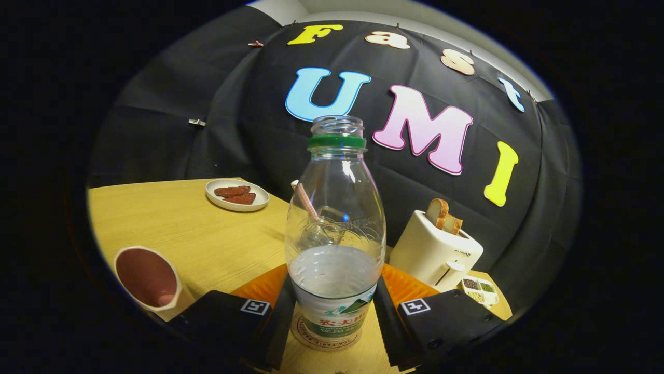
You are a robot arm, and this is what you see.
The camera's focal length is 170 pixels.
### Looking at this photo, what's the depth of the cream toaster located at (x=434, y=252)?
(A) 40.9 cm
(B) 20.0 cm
(B) 20.0 cm

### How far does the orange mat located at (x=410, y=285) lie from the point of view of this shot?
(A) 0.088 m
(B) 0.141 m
(A) 0.088 m

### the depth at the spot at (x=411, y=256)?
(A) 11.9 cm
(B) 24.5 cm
(B) 24.5 cm

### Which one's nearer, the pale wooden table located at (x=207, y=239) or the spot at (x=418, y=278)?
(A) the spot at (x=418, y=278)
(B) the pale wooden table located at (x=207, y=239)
(A) the spot at (x=418, y=278)

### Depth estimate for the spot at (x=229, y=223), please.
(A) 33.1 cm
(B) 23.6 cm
(A) 33.1 cm

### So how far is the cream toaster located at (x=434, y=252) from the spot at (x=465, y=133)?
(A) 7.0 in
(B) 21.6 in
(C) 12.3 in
(B) 21.6 in

